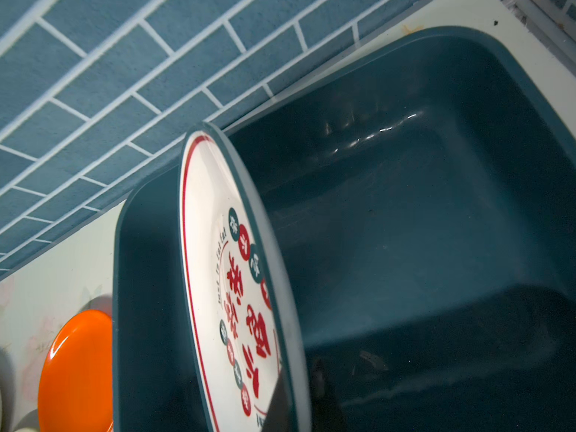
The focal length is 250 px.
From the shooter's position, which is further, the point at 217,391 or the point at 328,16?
the point at 328,16

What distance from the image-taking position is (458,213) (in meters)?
0.201

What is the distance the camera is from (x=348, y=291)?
222 millimetres

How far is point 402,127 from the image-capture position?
24.1 cm

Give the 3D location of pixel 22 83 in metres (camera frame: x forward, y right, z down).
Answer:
(0.257, -0.252, -0.117)

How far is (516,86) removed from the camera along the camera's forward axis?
0.154 metres

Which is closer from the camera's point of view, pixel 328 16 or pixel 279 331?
pixel 279 331

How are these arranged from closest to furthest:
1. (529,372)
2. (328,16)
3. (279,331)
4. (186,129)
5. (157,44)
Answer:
(279,331), (529,372), (157,44), (328,16), (186,129)

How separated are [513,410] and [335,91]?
250 mm

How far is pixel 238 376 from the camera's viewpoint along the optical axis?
166 mm

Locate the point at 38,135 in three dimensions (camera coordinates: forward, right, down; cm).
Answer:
(30.4, -28.3, -8.5)

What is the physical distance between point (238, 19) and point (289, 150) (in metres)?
0.135

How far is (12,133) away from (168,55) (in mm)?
191

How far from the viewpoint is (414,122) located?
0.236 meters

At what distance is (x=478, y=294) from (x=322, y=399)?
7.08 inches

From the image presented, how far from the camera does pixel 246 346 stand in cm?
14.2

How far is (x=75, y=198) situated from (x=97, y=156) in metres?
0.098

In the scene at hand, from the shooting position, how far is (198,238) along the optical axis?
0.672ft

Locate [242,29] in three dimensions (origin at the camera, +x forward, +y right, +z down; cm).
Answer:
(27.5, -4.7, -18.3)

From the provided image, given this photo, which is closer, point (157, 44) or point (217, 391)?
point (217, 391)

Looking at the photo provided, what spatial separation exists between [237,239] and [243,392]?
0.096 metres

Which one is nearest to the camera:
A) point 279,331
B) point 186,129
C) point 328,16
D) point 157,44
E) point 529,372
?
point 279,331

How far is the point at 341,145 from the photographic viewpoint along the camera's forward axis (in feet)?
0.861
